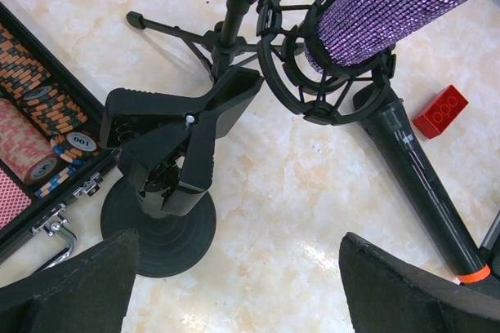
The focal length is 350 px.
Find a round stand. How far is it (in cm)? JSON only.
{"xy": [175, 237], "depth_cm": 33.3}
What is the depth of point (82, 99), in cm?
33.0
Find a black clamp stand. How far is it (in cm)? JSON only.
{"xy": [163, 126], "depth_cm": 13.8}
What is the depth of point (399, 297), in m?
0.092
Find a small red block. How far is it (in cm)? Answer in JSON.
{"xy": [444, 108], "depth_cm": 42.3}
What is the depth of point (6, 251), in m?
0.291
